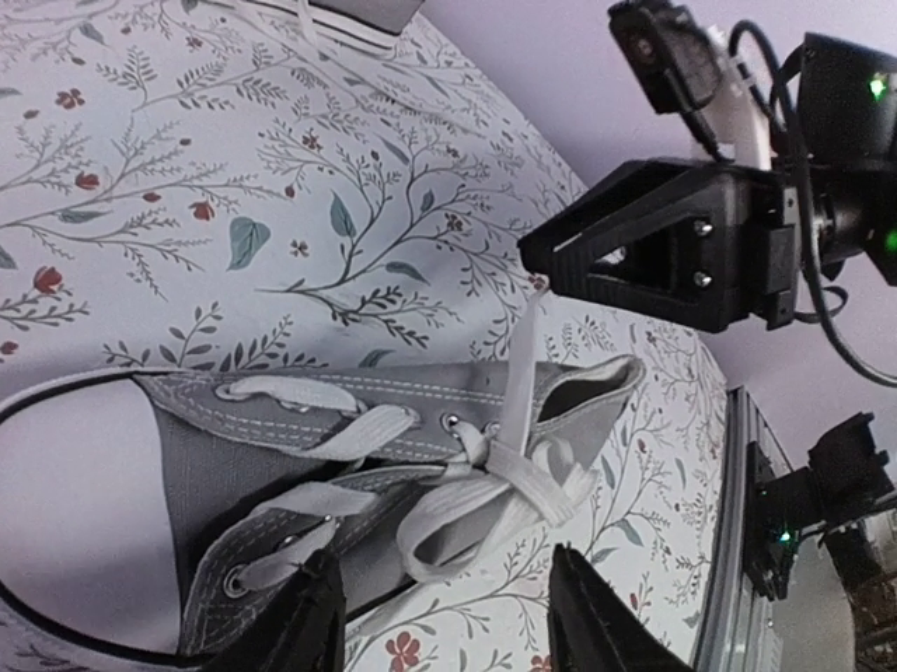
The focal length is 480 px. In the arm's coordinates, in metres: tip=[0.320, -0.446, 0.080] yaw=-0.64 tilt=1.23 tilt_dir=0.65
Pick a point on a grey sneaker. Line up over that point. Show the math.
Grey sneaker: at (170, 496)
Spot straight below the gripper: (353, 589)
Offset right in the picture ~ -0.057 m
Offset up in the picture ~ 0.010 m
Picture right, in the arm's axes = (cos(yaw), sin(yaw)) = (cos(-0.64), sin(-0.64)) = (0.802, -0.597)
Picture up, in the arm's axes = (-sin(yaw), cos(yaw)) = (0.597, 0.802)
Move = offset right * picture right + offset up * picture up = -0.057 * (0.802, -0.597) + 0.010 * (0.597, 0.802) = (-0.040, 0.042) m
Target = tip + move = (0.320, -0.446) + (-0.040, 0.042) = (0.280, -0.404) m
Distance to move = sqrt((-0.040)**2 + 0.042**2) = 0.058 m
Lined up already (within 0.02 m)? 0.058 >= 0.02, so no
